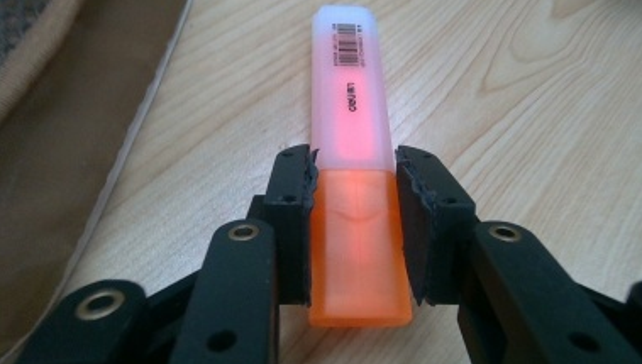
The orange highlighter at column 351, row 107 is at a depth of ten centimetres.
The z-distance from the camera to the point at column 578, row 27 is seventeen centimetres.
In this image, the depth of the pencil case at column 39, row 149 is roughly nine centimetres.
